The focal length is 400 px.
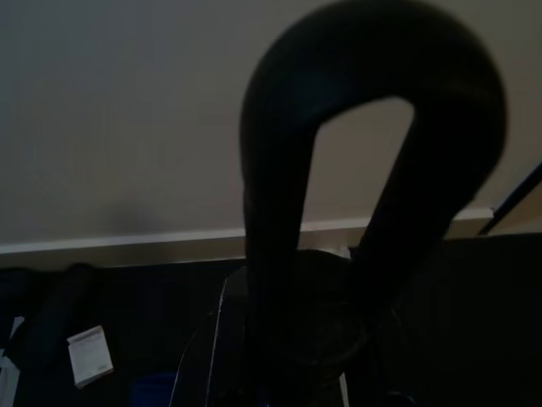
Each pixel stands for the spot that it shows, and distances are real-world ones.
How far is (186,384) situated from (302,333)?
21mm

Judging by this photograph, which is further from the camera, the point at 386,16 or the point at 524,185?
the point at 524,185

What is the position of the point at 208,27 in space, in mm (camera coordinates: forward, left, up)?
(357, 57, 160)

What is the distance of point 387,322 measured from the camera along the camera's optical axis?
0.071 metres

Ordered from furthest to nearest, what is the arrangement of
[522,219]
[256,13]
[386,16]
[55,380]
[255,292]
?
[522,219] > [55,380] > [256,13] > [255,292] > [386,16]

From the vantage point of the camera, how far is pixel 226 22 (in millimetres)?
355

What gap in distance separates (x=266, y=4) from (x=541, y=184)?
1.969 ft

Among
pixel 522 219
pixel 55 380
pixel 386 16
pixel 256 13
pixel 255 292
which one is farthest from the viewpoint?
pixel 522 219

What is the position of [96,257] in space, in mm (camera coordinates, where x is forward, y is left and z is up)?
(717, 325, -101)

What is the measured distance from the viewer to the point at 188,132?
0.470 m

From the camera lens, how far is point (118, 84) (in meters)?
0.401

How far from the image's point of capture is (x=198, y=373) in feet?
0.210

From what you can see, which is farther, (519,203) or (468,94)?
(519,203)

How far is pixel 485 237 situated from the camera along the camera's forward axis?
827mm

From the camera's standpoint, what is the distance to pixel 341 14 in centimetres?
4.2

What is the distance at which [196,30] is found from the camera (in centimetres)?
35.9

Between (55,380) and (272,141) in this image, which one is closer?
(272,141)

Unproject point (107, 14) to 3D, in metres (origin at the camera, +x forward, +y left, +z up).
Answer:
(0.336, 0.142, 0.164)

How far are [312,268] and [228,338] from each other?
0.063 ft

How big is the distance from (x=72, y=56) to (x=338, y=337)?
1.303 ft

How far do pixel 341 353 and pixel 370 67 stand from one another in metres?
0.049

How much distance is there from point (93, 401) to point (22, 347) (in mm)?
155

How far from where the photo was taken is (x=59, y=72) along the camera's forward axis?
38.3cm
